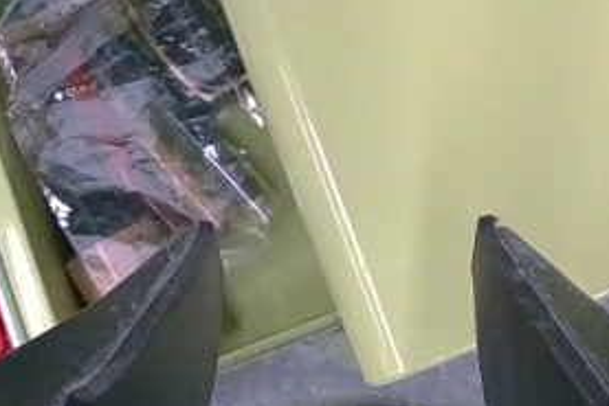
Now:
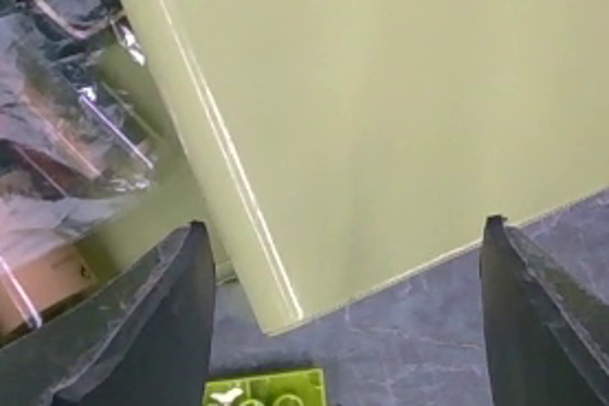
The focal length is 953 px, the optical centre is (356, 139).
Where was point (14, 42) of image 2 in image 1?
[147, 103]
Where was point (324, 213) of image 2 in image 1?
[426, 276]
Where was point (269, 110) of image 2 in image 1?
[378, 179]
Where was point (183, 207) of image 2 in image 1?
[292, 259]
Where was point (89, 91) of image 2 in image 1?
[212, 149]
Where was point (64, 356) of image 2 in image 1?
on the gripper
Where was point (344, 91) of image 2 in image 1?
[447, 163]
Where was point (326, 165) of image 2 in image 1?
[429, 231]
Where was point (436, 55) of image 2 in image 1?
[534, 133]
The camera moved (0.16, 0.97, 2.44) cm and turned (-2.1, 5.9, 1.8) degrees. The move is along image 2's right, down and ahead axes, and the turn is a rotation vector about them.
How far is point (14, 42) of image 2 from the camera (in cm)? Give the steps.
Match in image 1: (147, 103)
Lens distortion: small
With the camera's turn undone = (147, 103) rotated by (2.1, -5.9, -1.8) degrees = (39, 75)
Shift in y = 75 - 42 = 33 px
Pixels from centre = 75 - 139 = -64 px
Depth = (focal length × move down - pixels from centre × move ahead) / shift = (953 × 0.97 - (-64) × 2.44) / 33 = (924.41 - (-156.16)) / 33 = 1080.57 / 33 = 32.7 cm
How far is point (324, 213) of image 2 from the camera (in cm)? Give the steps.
Match in image 1: (426, 276)
Lens distortion: small
With the camera's turn undone = (426, 276) rotated by (2.1, -5.9, -1.8) degrees = (331, 239)
Shift in y = 239 - 213 = 26 px
Pixels from centre = 239 - 139 = 100 px
Depth = (focal length × move down - pixels from centre × move ahead) / shift = (953 × 0.97 - 100 × 2.44) / 26 = (924.41 - 244) / 26 = 680.41 / 26 = 26.2 cm
